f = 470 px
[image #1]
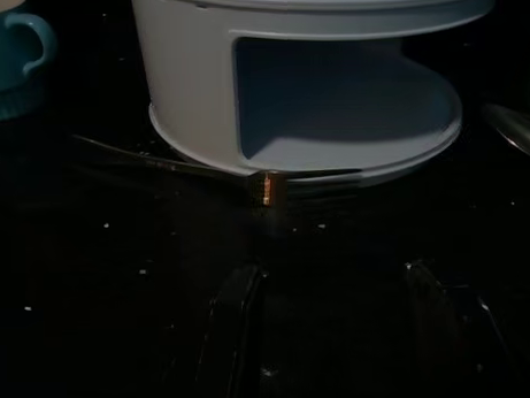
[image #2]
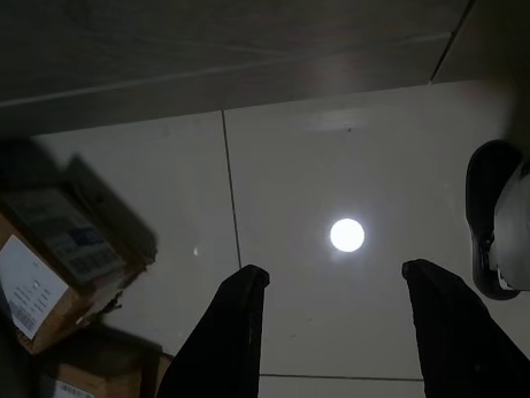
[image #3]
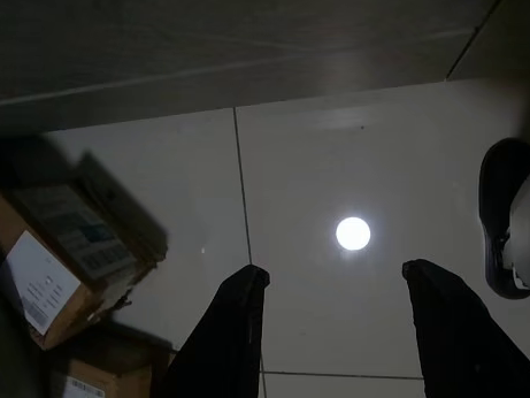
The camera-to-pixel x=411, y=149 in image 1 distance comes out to 28.7 cm.
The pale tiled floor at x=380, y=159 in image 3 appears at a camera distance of 60.9 cm.
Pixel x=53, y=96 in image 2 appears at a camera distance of 38.3 cm.
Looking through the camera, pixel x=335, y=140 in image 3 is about 62.3 cm away.
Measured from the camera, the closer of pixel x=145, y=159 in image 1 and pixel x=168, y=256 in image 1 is pixel x=168, y=256 in image 1.
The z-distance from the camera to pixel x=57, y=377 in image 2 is 69.5 cm.
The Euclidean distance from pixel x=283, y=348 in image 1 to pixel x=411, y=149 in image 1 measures 15.6 cm.
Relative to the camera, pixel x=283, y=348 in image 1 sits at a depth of 19.5 cm.
